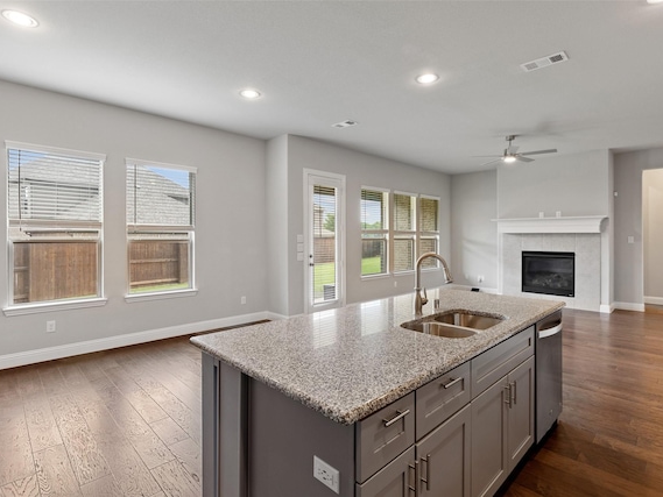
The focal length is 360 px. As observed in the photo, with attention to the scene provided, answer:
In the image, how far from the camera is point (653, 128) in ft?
16.5

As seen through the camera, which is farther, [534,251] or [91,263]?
[534,251]

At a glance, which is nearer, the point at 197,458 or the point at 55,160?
the point at 197,458

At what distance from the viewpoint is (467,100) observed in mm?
4074

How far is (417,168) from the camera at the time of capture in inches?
310

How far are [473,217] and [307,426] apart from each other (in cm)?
822

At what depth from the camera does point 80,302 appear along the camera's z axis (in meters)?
3.99

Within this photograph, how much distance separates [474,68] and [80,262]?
4568 mm

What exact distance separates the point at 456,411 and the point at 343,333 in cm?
60

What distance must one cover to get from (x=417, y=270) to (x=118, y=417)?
240 cm

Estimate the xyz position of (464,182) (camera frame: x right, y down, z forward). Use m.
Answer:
(3.20, -1.60, 8.69)

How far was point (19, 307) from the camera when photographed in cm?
362

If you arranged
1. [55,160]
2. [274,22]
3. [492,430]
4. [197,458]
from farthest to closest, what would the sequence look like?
[55,160]
[274,22]
[197,458]
[492,430]

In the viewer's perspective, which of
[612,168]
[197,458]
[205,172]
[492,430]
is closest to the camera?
[492,430]

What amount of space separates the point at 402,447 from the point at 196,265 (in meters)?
4.28

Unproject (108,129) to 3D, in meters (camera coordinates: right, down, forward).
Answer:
(-2.58, -1.38, 4.17)

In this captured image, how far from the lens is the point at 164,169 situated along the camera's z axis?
15.3ft

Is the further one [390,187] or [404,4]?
[390,187]

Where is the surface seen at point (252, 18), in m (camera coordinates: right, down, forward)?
(-0.56, -1.62, 2.53)

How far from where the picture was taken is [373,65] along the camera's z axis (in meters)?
3.23

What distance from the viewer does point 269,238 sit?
561 cm

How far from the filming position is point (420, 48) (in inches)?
115

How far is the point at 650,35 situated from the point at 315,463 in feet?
12.3
